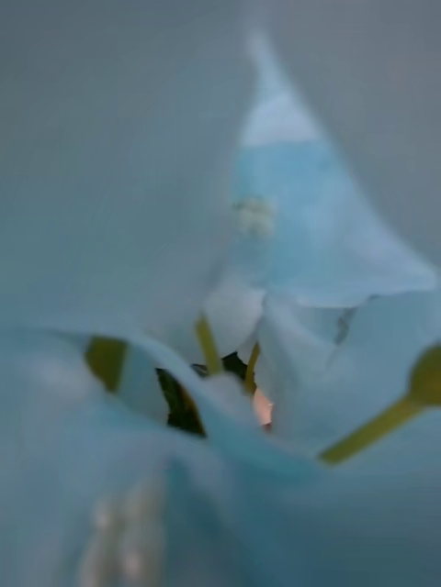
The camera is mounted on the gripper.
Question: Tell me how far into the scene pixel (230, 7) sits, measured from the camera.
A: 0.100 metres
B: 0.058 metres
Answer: A: 0.100 metres

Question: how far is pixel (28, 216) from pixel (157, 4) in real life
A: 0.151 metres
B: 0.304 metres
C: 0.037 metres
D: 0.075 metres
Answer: D: 0.075 metres

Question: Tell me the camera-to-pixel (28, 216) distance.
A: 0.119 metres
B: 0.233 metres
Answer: A: 0.119 metres

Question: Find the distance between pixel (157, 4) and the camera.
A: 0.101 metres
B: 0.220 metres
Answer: A: 0.101 metres

